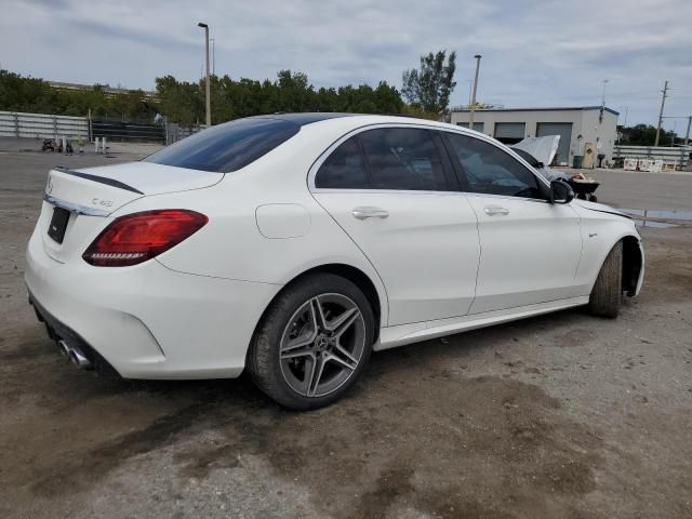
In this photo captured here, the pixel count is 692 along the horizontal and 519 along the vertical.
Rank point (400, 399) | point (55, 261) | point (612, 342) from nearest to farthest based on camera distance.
1. point (55, 261)
2. point (400, 399)
3. point (612, 342)

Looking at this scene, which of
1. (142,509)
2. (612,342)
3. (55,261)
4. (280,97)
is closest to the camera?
(142,509)

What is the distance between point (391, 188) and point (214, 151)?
40.3 inches

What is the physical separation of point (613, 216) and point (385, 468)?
3312 mm

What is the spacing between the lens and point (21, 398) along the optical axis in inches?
120

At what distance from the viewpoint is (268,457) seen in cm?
260

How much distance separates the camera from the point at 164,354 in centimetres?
254

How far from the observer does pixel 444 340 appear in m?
4.29

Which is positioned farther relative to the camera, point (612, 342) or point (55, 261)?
point (612, 342)

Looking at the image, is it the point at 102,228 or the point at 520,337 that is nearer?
the point at 102,228

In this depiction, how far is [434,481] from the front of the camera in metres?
2.47

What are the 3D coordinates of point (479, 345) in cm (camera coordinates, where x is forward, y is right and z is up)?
(417, 97, -62)

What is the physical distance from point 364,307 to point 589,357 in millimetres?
1875

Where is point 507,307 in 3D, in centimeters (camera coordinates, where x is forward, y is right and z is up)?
(401, 113, -34)

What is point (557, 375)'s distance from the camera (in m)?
3.66

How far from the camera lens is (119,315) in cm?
243

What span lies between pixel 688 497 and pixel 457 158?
2234 millimetres

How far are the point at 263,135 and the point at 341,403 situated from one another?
1548 millimetres

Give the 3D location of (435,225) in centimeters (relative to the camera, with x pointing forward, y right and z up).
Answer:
(341, 53, 20)

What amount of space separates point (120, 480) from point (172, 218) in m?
1.11

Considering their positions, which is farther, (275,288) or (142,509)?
(275,288)

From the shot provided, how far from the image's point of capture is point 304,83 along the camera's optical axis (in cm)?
6188

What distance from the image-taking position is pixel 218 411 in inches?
119
